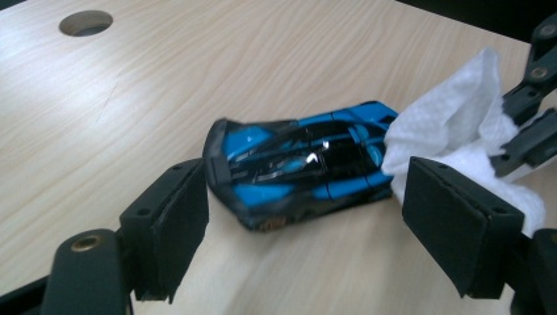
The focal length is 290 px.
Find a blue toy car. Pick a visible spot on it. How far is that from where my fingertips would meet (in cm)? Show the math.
Where the fingertips would meet: at (303, 176), depth ≈ 11.4 cm
Blue toy car: at (293, 169), depth ≈ 16.3 cm
Ahead = object depth − fingertip depth = 16.3 − 11.4 = 4.9 cm
Right of the fingertips ≈ -0.1 cm
Down from the fingertips ≈ 0.0 cm
Straight-line distance = √(ahead² + right² + down²) = √(4.9² + (-0.1)² + 0.0²) = 4.9 cm
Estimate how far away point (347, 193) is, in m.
0.17
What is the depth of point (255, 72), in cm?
25.5
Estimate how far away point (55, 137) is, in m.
0.20
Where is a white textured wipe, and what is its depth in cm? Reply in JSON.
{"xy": [453, 127], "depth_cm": 12.3}
